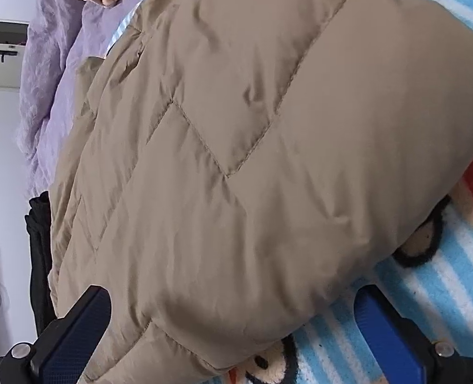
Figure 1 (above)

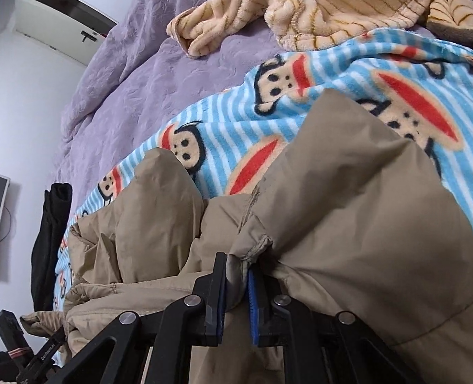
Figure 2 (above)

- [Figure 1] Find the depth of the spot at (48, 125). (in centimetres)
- roughly 69.4 centimeters
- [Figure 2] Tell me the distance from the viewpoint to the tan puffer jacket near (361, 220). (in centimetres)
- roughly 9.7 centimeters
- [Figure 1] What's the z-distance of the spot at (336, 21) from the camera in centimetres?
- roughly 7.5 centimeters
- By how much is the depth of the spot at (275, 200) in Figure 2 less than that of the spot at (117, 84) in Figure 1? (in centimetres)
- 6.7 centimeters
